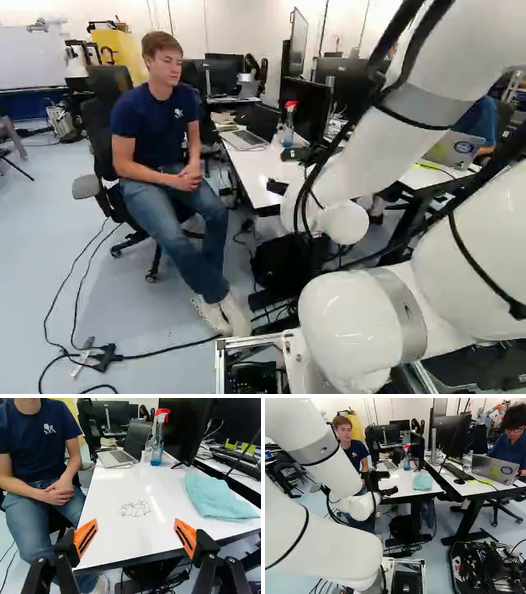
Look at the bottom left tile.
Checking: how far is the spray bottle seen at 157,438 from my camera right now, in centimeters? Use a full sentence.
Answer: From the lens, the spray bottle seen at 157,438 is about 53.5 cm away.
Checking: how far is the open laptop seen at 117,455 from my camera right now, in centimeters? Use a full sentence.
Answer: From the lens, the open laptop seen at 117,455 is about 71.8 cm away.
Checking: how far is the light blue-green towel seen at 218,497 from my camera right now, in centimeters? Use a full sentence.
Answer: From the lens, the light blue-green towel seen at 218,497 is about 34.4 cm away.
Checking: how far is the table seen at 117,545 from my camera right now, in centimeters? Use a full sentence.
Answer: From the lens, the table seen at 117,545 is about 22.7 cm away.
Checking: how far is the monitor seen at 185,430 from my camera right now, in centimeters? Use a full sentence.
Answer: From the lens, the monitor seen at 185,430 is about 48.2 cm away.
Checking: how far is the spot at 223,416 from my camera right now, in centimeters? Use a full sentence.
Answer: From the lens, the spot at 223,416 is about 58.4 cm away.
